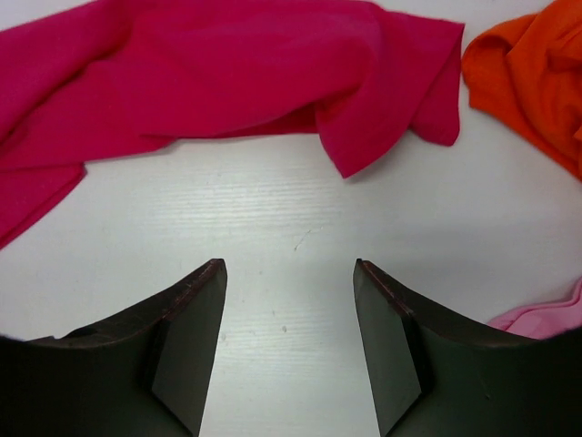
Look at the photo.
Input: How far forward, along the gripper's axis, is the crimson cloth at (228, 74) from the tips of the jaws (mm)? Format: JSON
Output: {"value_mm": 182}
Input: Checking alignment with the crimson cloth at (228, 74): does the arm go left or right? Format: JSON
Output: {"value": "left"}
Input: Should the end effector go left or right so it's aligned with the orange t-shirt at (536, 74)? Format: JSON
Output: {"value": "right"}
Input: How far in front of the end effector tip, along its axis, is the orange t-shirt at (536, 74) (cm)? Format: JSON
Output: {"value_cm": 16.0}
